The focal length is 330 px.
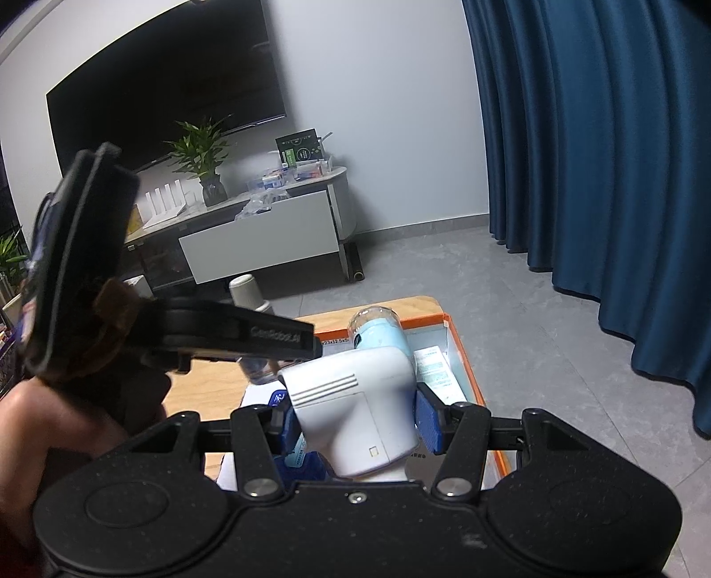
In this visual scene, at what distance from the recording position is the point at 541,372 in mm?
763

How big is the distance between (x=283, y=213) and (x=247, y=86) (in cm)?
70.7

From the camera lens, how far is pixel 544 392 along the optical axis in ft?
2.331

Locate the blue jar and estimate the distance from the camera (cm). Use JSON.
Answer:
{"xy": [377, 334], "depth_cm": 27.0}

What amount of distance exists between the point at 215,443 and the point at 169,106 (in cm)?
170.2

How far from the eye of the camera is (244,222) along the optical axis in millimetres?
1126

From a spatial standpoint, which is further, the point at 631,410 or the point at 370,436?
the point at 631,410

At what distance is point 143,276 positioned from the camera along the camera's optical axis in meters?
1.256

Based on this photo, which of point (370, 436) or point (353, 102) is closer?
point (370, 436)

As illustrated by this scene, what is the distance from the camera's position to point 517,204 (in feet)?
4.033

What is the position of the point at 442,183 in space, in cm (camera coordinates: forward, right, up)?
(153.3, 41.7, 64.4)

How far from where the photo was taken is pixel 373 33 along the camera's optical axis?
1115mm

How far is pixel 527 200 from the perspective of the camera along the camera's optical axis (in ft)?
3.957

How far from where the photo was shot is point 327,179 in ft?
3.853

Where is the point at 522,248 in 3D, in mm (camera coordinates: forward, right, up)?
(1334, 731, 286)

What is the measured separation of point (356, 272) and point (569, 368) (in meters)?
0.926

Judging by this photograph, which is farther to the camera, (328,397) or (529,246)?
(529,246)

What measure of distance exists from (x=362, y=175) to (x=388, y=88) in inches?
17.84
